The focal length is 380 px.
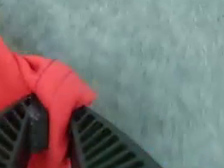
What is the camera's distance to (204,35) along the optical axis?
344 mm

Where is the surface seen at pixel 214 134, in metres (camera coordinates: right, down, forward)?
(0.081, 0.039, 0.323)

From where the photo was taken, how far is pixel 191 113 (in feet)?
1.04

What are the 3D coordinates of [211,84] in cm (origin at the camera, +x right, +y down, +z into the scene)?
(8.3, -0.1, 33.4)

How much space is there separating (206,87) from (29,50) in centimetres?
15.3

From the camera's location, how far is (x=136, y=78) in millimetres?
300

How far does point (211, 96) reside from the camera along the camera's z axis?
33.1cm

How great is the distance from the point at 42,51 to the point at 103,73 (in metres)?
0.05

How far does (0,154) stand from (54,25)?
18.7cm

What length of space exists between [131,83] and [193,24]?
0.09 meters

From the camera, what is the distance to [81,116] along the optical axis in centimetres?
12.5

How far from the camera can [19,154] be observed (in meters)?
0.11

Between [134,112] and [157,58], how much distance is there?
51 mm

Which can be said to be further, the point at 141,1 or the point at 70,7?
the point at 141,1

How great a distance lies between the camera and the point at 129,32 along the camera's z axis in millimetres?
307

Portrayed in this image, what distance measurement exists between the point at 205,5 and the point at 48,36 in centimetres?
15.9

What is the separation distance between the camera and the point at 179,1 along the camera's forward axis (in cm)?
33.9

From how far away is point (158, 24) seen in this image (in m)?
0.32

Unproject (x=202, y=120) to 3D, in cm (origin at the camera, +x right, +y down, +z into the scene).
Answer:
(7.2, 2.9, 32.1)
